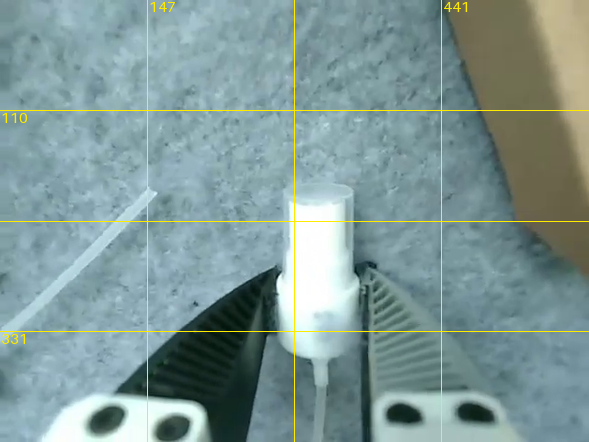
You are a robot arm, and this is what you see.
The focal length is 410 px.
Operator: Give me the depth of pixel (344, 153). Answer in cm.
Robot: Estimated at 10.0 centimetres.
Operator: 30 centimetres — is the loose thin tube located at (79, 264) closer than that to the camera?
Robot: yes
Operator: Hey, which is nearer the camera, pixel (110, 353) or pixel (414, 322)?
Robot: The nearer one is pixel (414, 322).
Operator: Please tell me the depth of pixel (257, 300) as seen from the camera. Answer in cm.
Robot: About 11.2 centimetres from the camera.
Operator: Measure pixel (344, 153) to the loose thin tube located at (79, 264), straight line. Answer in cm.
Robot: Estimated: 8.0 centimetres.
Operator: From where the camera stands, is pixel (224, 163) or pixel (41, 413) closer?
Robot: Pixel (224, 163) is closer.
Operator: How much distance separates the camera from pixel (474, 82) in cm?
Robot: It's 9.0 centimetres away.
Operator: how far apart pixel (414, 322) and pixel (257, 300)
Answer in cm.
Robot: ~4.1 centimetres
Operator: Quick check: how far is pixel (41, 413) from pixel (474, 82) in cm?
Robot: approx 16.9 centimetres
